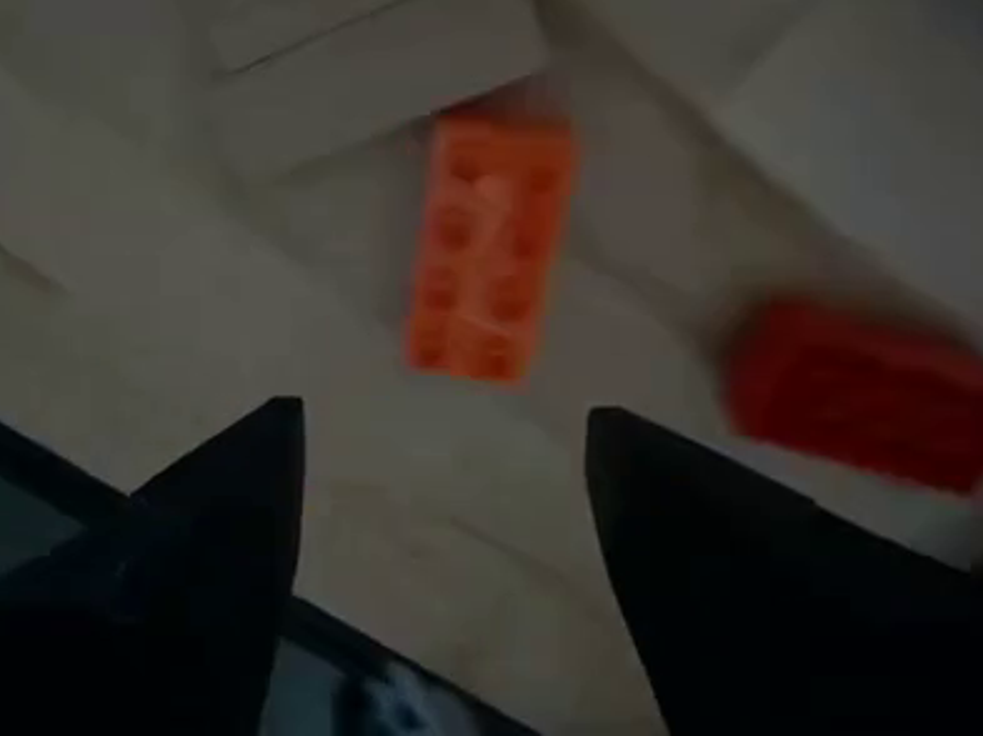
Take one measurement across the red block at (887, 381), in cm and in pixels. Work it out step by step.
Real span ≈ 3.5 cm
Opposite edges: (865, 466), (901, 328)
Apparent span = √((901 - 865)² + (466 - 328)²) = 143 px
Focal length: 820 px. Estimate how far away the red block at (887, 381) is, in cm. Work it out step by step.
Distance = focal length × real span / apparent span = 820 × 3.5 / 143 = 20.1 cm
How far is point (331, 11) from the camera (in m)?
0.171
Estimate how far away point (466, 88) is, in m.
0.175
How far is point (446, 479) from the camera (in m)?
0.243
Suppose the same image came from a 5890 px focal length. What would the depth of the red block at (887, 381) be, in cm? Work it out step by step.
Distance = focal length × real span / apparent span = 5890 × 3.5 / 143 = 144.2 cm
